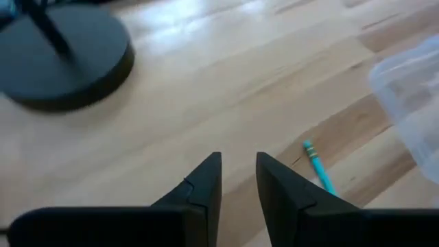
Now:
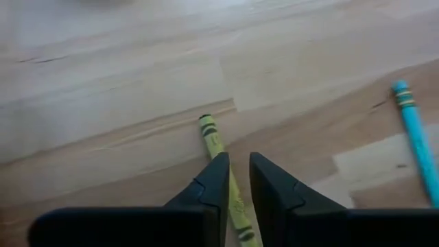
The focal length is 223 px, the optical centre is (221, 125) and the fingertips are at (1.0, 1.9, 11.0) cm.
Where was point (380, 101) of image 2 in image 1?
[298, 157]
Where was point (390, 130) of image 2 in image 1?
[308, 177]
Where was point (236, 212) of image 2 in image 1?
out of view
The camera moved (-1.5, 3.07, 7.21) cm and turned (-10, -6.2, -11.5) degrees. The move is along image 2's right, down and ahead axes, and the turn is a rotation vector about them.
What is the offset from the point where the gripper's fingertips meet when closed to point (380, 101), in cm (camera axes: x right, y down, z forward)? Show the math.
In image 1: (298, 157)
Lens distortion: small
Corrected for the turn = (298, 157) rotated by (10, 6.2, 11.5) degrees = (320, 136)
Shift in x = 320 − 380 = -60 px
Pixels from centre = 320 − 221 = 99 px
Depth = (focal length × move right − pixels from centre × move ahead) / shift = (223 × (-1.5) − 99 × 7.21) / (-60) = (-334.5 − 713.79) / (-60) = -1048.29 / (-60) = 17.5 cm
Right of the camera ≈ 12.7 cm
Down from the camera ≈ -1.9 cm
From the fingertips = (right, down, depth) − fingertips = (12.7, -1.9, 17.5) − (1.0, 1.9, 11.0) = (11.7, -3.8, 6.5) cm
Is that point where the fingertips would close? no
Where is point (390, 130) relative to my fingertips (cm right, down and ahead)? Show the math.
In image 1: (308, 177)
Lens distortion: small
Corrected for the turn = (308, 177) rotated by (10, 6.2, 11.5) degrees = (325, 158)
Shift in x = 325 − 390 = -65 px
Pixels from centre = 325 − 221 = 104 px
Depth = (focal length × move right − pixels from centre × move ahead) / shift = (223 × (-1.5) − 104 × 7.21) / (-65) = (-334.5 − 749.84) / (-65) = -1084.34 / (-65) = 16.7 cm
Right of the camera ≈ 12.9 cm
Down from the camera ≈ 0.4 cm
From the fingertips = (right, down, depth) − fingertips = (12.9, 0.4, 16.7) − (1.0, 1.9, 11.0) = (11.9, -1.5, 5.7) cm
Is that point where the fingertips would close? no
